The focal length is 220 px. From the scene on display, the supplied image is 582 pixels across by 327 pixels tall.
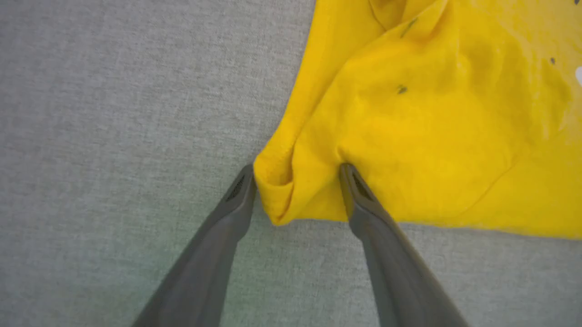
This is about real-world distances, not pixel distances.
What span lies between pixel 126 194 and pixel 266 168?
0.065 metres

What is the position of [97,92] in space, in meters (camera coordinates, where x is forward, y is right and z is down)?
(0.101, -0.090, -0.030)

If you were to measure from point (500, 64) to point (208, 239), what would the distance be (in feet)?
0.510

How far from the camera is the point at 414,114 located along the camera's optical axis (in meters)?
0.108

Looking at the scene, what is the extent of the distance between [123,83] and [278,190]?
8.9cm

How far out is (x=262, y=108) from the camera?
11.0 cm

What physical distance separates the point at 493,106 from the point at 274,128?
0.115 m

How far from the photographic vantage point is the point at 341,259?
109 mm

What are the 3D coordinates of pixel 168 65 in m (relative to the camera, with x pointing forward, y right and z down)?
(0.107, -0.059, -0.045)

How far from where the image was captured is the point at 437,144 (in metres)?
0.108

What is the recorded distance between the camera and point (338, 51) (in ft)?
0.375

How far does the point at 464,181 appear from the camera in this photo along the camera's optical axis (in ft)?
0.354

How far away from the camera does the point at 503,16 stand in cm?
11.1

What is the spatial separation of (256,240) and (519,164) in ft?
0.463

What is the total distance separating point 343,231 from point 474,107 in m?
0.094

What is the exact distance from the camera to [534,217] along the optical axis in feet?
0.371

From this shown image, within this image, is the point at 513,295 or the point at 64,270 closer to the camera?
the point at 64,270

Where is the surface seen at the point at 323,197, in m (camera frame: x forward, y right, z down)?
(0.108, 0.016, 0.020)

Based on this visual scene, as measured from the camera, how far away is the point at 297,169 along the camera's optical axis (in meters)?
0.100
